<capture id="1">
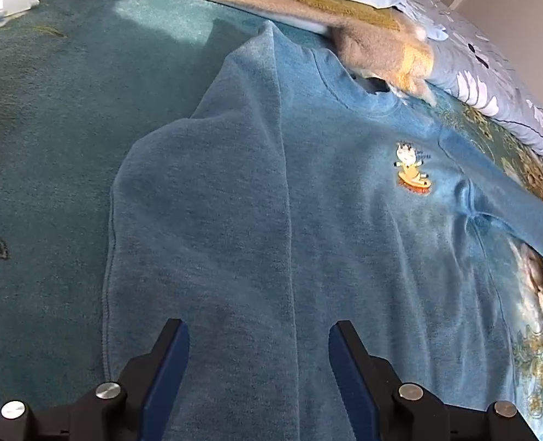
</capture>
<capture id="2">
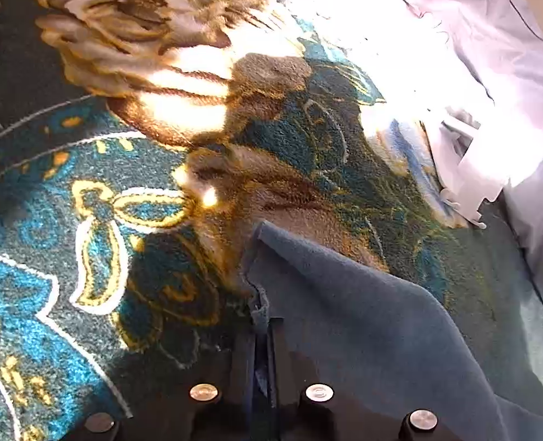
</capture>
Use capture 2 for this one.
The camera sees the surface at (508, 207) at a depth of 30.3 centimetres.
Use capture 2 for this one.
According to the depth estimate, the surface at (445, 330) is 13.8 centimetres from the camera.
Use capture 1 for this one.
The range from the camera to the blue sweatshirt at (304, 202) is 25.1 centimetres.
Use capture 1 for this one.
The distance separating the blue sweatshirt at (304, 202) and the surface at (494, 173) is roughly 30.2 centimetres.
